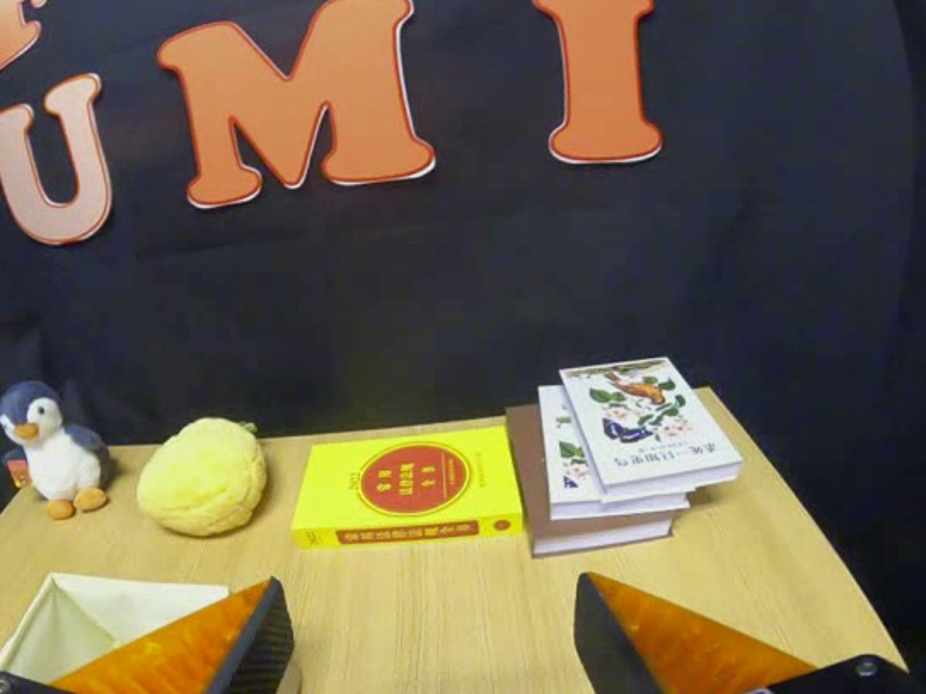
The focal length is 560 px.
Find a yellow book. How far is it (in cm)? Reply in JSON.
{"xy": [396, 490], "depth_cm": 64.7}
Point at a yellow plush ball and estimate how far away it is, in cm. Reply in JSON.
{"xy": [198, 490], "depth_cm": 61.2}
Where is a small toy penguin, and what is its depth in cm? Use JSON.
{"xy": [62, 452], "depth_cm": 69.5}
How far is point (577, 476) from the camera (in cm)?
58.3
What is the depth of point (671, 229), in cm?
75.9
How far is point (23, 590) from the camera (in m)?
0.556
